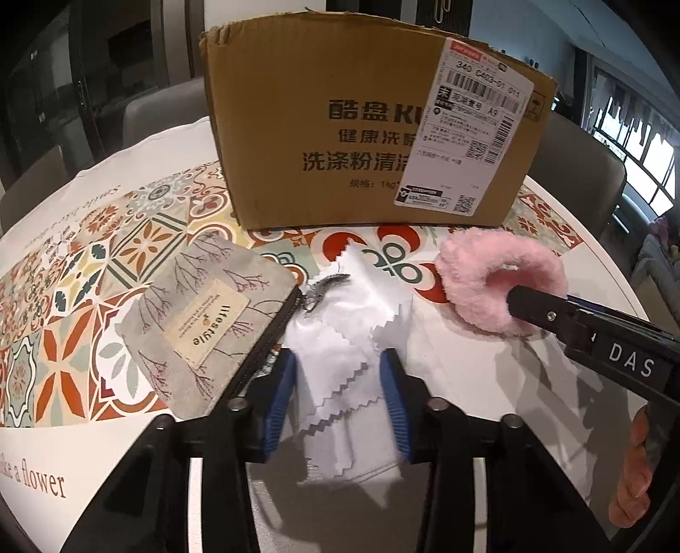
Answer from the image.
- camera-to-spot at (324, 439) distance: 4 inches
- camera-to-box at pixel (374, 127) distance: 5 inches
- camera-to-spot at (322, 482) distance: 4 inches
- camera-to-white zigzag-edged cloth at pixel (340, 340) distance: 5 inches
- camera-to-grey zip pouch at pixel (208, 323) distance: 5 inches
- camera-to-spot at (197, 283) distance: 5 inches
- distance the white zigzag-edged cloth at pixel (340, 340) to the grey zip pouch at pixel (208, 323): 3 inches
